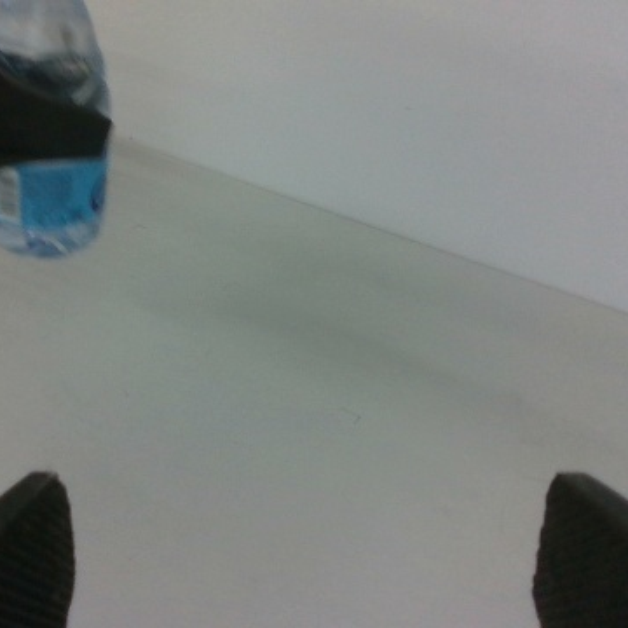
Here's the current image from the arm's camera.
L/R offset to the bottle from the tips? Answer in centimeters. Tell me briefly. 10.7 cm left to line up with the bottle.
How far is the bottle beyond where the jaws currently end, along the gripper axis? Answer in centimeters. Tell me briefly. 24.4 cm along the approach axis.
